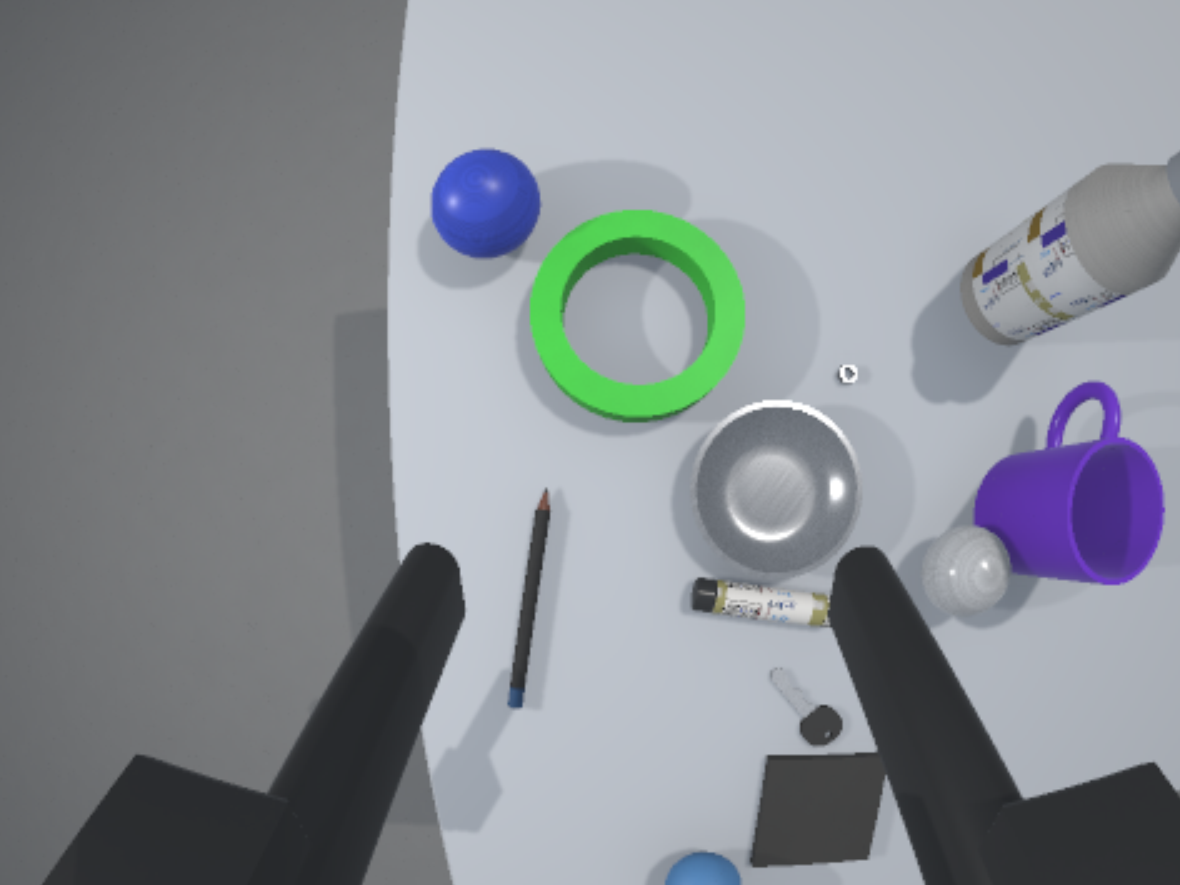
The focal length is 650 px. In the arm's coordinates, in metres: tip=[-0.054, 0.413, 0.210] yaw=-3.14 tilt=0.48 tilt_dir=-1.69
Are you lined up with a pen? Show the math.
Pen: at (528, 603)
Spot straight below the gripper: (619, 532)
Offset right in the image: about -0.044 m
Offset up in the image: about -0.036 m
Image right, in the arm's axes = (cos(yaw), sin(yaw)) = (cos(-3.14), sin(-3.14)) = (-1.000, -0.002)
Image up, in the arm's axes = (-sin(yaw), cos(yaw)) = (0.002, -1.000)
Move = offset right * image right + offset up * image up = -0.044 * (-1.000, -0.002) + (-0.036) * (0.002, -1.000) = (0.044, 0.036) m
Goal = tip + move = (-0.054, 0.413) + (0.044, 0.036) = (-0.010, 0.449) m
Length of the move = sqrt(0.044^2 + 0.036^2) = 0.057 m
Lined up (within 0.02 m)? 0.057 >= 0.02, so no
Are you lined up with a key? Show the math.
Key: at (811, 713)
Spot straight below the gripper: (619, 532)
Offset right in the image: about 0.101 m
Offset up in the image: about -0.099 m
Image right, in the arm's axes = (cos(yaw), sin(yaw)) = (cos(-3.14), sin(-3.14)) = (-1.000, -0.002)
Image up, in the arm's axes = (-sin(yaw), cos(yaw)) = (0.002, -1.000)
Move = offset right * image right + offset up * image up = 0.101 * (-1.000, -0.002) + (-0.099) * (0.002, -1.000) = (-0.101, 0.099) m
Goal = tip + move = (-0.054, 0.413) + (-0.101, 0.099) = (-0.155, 0.512) m
Length of the move = sqrt((-0.101)^2 + 0.099^2) = 0.141 m
Lined up (within 0.02 m)? 0.141 >= 0.02, so no
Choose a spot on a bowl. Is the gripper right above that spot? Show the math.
Bowl: at (776, 488)
Spot straight below the gripper: (619, 532)
Offset right in the image: about 0.080 m
Offset up in the image: about 0.022 m
Image right, in the arm's axes = (cos(yaw), sin(yaw)) = (cos(-3.14), sin(-3.14)) = (-1.000, -0.002)
Image up, in the arm's axes = (-sin(yaw), cos(yaw)) = (0.002, -1.000)
Move = offset right * image right + offset up * image up = 0.080 * (-1.000, -0.002) + 0.022 * (0.002, -1.000) = (-0.080, -0.022) m
Goal = tip + move = (-0.054, 0.413) + (-0.080, -0.022) = (-0.134, 0.391) m
Length of the move = sqrt((-0.080)^2 + (-0.022)^2) = 0.083 m
Lined up (within 0.02 m)? 0.083 >= 0.02, so no
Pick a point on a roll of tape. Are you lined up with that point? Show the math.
Roll of tape: at (661, 246)
Spot straight below the gripper: (619, 532)
Offset right in the image: about 0.019 m
Offset up in the image: about 0.145 m
Image right, in the arm's axes = (cos(yaw), sin(yaw)) = (cos(-3.14), sin(-3.14)) = (-1.000, -0.002)
Image up, in the arm's axes = (-sin(yaw), cos(yaw)) = (0.002, -1.000)
Move = offset right * image right + offset up * image up = 0.019 * (-1.000, -0.002) + 0.145 * (0.002, -1.000) = (-0.019, -0.145) m
Goal = tip + move = (-0.054, 0.413) + (-0.019, -0.145) = (-0.073, 0.268) m
Length of the move = sqrt((-0.019)^2 + (-0.145)^2) = 0.146 m
Lined up (within 0.02 m)? 0.146 >= 0.02, so no
